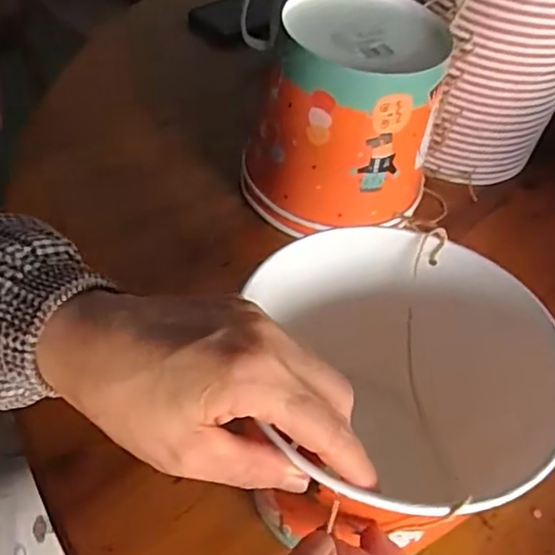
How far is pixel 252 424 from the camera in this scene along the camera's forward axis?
0.788 ft

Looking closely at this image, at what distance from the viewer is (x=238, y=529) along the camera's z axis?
1.165 ft

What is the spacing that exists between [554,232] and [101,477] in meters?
0.434

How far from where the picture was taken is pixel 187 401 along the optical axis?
0.215 metres

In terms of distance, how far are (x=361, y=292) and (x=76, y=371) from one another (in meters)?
0.192

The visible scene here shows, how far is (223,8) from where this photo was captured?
789 mm

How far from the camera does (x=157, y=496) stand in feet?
1.181

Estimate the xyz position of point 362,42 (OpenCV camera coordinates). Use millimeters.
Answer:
(64, -178, 480)

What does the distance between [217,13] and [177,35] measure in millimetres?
69

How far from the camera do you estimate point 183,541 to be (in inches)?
13.62

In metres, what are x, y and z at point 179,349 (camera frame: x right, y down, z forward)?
(-0.036, 0.026, 0.219)

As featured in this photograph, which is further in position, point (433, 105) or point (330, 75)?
point (433, 105)

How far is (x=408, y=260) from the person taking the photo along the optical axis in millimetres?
350

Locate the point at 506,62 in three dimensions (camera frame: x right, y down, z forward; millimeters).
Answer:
(190, -178, 529)

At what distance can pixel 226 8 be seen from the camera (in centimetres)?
79.0

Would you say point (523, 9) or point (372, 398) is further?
point (523, 9)

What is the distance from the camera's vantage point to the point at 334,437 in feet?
0.742

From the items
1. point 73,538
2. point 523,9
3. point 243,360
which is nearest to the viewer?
point 243,360

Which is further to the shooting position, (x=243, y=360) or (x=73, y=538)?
(x=73, y=538)

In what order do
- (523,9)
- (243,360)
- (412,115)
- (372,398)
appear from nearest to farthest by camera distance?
1. (243,360)
2. (372,398)
3. (412,115)
4. (523,9)

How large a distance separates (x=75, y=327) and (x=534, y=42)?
46.2 cm

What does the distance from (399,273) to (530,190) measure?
12.37 inches

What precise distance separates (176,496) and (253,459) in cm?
14.9
